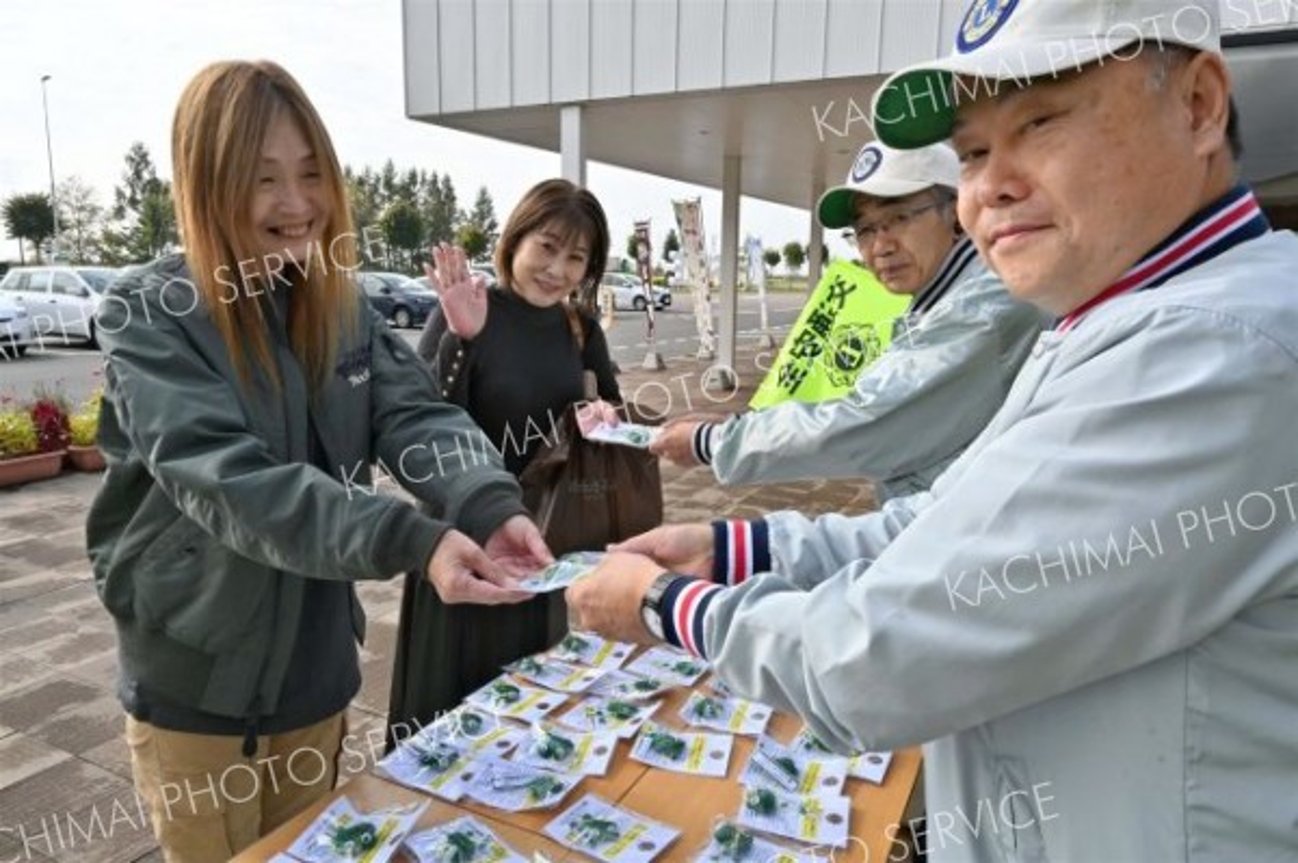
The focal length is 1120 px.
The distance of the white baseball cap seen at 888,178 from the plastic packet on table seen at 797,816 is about 3 feet.
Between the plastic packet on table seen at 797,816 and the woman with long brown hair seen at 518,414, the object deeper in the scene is the woman with long brown hair.
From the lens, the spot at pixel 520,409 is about 6 feet away.
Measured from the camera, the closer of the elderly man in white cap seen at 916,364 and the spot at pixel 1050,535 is the spot at pixel 1050,535.
